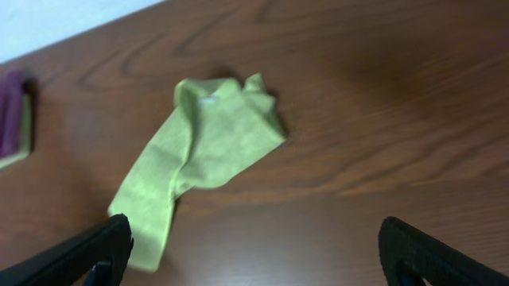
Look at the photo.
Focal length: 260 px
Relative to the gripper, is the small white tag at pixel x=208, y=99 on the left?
Yes.
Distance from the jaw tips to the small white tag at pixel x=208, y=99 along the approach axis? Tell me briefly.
That'd be 256 millimeters.
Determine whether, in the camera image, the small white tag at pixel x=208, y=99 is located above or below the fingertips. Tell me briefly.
The small white tag at pixel x=208, y=99 appears above the fingertips in the camera image.
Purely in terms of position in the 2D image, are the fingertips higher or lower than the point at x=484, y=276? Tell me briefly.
In the 2D image, the fingertips appear higher than the point at x=484, y=276.
